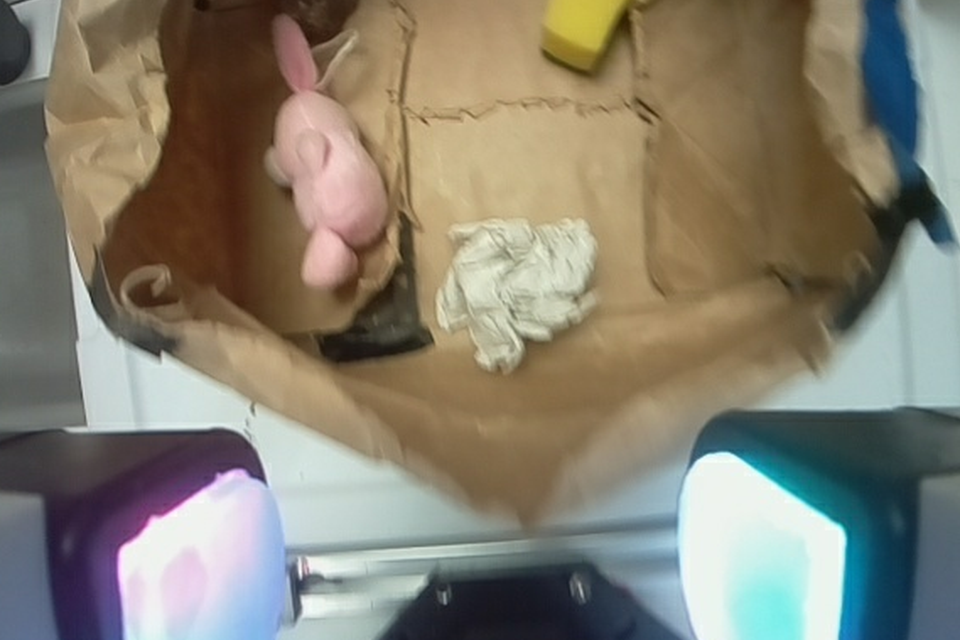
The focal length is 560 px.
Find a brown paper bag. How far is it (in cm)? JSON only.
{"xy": [721, 159], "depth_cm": 23.9}
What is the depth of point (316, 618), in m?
0.256
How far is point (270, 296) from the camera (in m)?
0.254
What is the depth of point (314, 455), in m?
0.256
